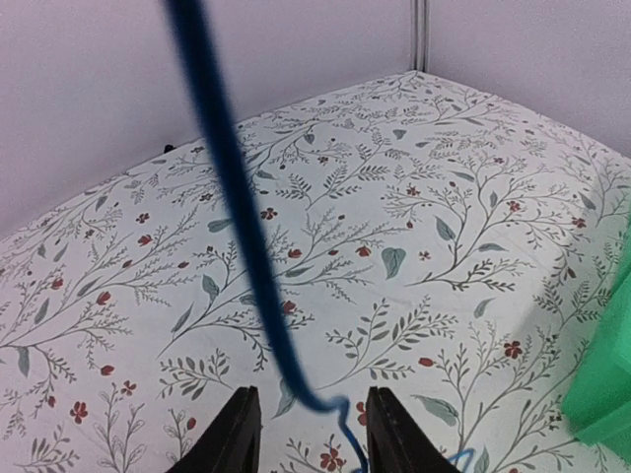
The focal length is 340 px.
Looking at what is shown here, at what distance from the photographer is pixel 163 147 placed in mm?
470

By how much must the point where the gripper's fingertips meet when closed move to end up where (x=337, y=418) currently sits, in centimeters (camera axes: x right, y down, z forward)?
(1.4, 5.5, 7.8)

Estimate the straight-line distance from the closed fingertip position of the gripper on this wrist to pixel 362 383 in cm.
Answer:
10.5

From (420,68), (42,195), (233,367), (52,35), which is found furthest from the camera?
(420,68)

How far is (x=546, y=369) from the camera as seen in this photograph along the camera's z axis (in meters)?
0.171

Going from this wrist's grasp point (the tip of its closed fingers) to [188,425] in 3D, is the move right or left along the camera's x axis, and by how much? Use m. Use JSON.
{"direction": "left", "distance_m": 0.075}

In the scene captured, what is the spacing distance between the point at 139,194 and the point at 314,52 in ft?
1.250

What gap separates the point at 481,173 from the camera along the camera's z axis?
1.106 ft

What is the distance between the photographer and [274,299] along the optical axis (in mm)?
241

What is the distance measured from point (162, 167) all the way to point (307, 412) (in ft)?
1.189

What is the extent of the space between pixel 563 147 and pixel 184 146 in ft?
1.796

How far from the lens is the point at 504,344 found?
191 mm

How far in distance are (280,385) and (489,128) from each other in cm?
43.2

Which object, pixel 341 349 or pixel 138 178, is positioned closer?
pixel 341 349

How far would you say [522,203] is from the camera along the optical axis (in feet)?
0.971

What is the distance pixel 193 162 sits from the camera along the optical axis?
410 millimetres

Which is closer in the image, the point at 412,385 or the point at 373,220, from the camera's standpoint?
the point at 412,385

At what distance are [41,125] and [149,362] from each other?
36.7 cm

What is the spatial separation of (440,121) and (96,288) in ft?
1.546

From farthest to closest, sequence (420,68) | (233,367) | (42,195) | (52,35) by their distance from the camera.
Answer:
(420,68)
(42,195)
(52,35)
(233,367)

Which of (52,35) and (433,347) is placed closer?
(433,347)

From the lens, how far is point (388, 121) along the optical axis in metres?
0.449

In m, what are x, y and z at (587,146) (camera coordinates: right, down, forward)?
(0.416, -0.130, 0.381)

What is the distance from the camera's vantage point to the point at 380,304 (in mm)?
229

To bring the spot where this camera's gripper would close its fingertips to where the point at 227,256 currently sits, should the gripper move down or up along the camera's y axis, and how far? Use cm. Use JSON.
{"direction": "up", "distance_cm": 3.1}

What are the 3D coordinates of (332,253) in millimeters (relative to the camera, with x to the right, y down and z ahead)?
(16, 17, 269)

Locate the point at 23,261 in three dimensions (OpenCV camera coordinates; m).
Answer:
(-0.345, 0.035, 0.298)
